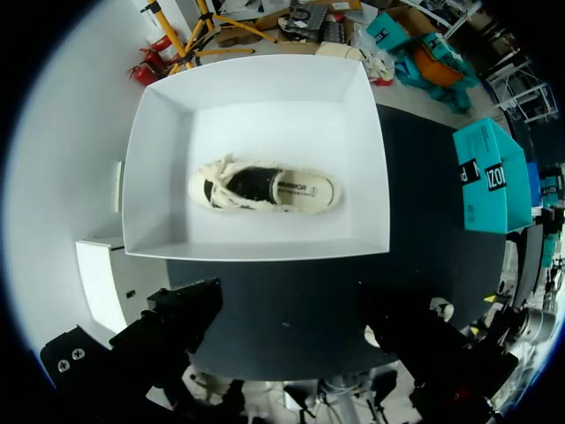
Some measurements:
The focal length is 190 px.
dist the white box @ column 255, row 238 to point column 344, row 328: 10.9 inches.
point column 242, row 230 distance from point column 343, row 272: 8.4 inches.
depth of the white box @ column 255, row 238: 13.5 inches.
depth of point column 242, row 133: 13.3 inches.
depth reading for point column 242, row 230: 13.5 inches.
depth at point column 392, row 195: 13.7 inches.
point column 242, row 133–point column 392, row 195 distance: 13.1 inches.
distance camera to point column 223, row 362: 13.6 inches.
